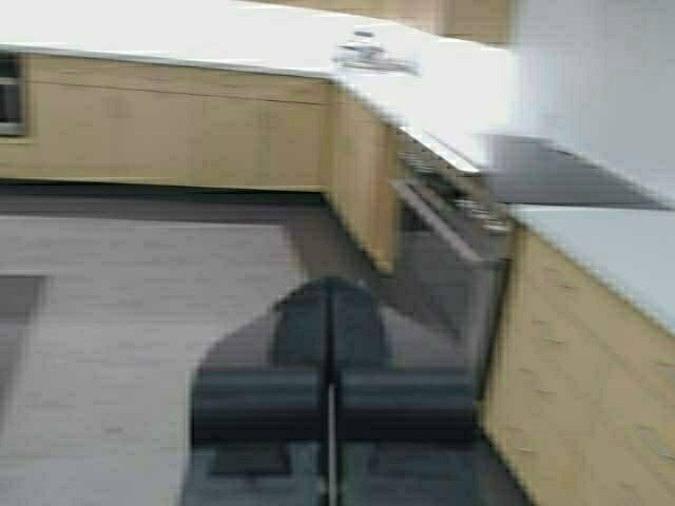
Q1. closer to camera: the spot at pixel 396,270 or the spot at pixel 615,291?
A1. spot at pixel 615,291

Q2. Ranking the spot at pixel 176,166 and the spot at pixel 385,286 by distance from the camera, which comes out farther?
A2. spot at pixel 176,166

Q3. The spot at pixel 44,362 is how far from the camera in cm?
A3. 231

